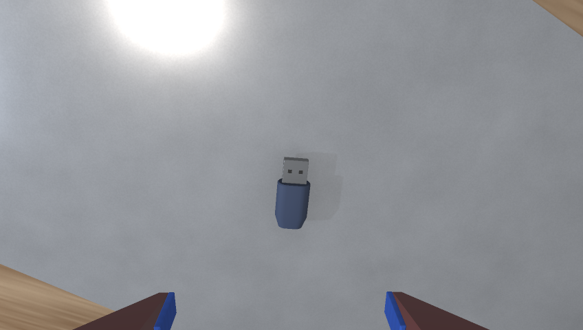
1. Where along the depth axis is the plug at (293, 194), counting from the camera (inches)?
~7.4 inches
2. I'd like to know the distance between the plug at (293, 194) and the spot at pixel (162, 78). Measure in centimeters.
~8.1 centimeters
